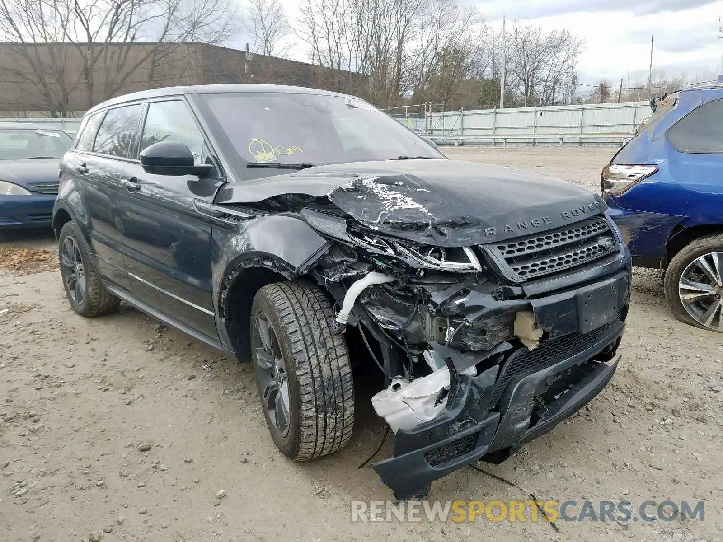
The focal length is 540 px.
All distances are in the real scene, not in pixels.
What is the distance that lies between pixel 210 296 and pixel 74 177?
2454 mm

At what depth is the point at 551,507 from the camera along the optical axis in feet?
7.67

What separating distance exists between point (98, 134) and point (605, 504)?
445 cm

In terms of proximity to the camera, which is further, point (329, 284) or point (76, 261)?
point (76, 261)

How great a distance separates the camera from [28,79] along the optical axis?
34.9 metres

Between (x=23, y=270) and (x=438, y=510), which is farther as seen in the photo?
(x=23, y=270)

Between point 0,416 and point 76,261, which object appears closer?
point 0,416

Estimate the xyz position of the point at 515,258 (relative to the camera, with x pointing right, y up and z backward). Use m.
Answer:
(0.60, 0.05, -2.09)

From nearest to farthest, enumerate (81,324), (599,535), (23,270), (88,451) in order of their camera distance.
(599,535)
(88,451)
(81,324)
(23,270)

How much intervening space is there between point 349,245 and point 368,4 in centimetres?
4788

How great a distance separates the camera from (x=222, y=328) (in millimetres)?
2939

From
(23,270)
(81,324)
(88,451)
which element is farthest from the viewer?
(23,270)

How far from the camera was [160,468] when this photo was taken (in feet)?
8.91

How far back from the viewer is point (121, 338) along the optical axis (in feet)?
14.4

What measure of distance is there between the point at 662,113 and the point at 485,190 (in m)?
2.92

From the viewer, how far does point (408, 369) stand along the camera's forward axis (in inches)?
88.6

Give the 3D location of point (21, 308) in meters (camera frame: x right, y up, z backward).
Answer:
(-3.28, -0.36, -5.20)

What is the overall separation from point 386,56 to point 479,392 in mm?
47877

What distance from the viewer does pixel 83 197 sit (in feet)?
14.3

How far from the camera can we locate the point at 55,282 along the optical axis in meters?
6.11

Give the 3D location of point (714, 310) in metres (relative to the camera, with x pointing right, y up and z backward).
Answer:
(2.63, -0.30, -4.01)

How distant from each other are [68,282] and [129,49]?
123ft

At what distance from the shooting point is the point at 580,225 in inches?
95.5
